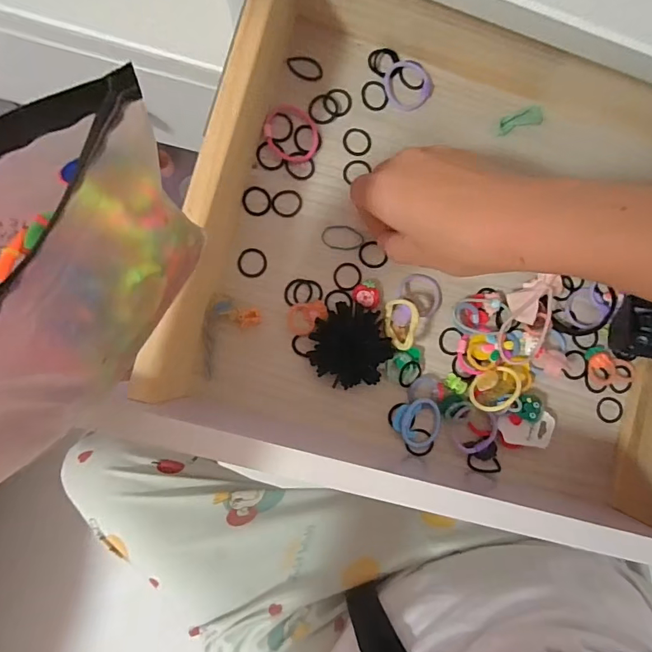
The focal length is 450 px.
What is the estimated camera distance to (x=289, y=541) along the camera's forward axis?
1.441 feet

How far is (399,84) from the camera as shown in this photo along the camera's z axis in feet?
1.110

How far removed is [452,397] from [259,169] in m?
0.215

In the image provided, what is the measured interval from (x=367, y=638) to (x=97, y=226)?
13.98 inches

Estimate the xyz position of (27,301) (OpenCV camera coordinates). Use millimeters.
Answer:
(-86, -7, 140)

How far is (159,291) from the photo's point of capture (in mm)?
192

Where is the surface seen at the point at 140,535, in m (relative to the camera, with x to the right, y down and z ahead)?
(-0.180, 0.205, 0.447)

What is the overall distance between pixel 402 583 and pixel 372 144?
0.367m

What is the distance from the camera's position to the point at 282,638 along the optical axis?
1.340 feet

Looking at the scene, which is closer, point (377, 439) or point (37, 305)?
point (37, 305)

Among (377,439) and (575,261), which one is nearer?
(575,261)

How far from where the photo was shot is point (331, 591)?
0.407 meters

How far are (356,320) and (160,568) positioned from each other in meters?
0.330

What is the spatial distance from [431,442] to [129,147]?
0.256 meters

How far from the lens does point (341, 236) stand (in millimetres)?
328

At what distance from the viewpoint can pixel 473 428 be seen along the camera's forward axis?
1.046 ft

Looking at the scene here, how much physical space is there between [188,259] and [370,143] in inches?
7.34

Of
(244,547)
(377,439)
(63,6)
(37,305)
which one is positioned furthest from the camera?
(63,6)

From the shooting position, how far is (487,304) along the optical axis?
1.046 ft

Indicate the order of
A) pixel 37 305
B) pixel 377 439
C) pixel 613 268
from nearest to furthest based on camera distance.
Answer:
1. pixel 37 305
2. pixel 613 268
3. pixel 377 439

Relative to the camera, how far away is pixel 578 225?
202mm

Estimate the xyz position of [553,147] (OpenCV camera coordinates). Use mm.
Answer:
(171, -133, 325)

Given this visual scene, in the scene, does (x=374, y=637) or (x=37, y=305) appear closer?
(x=37, y=305)
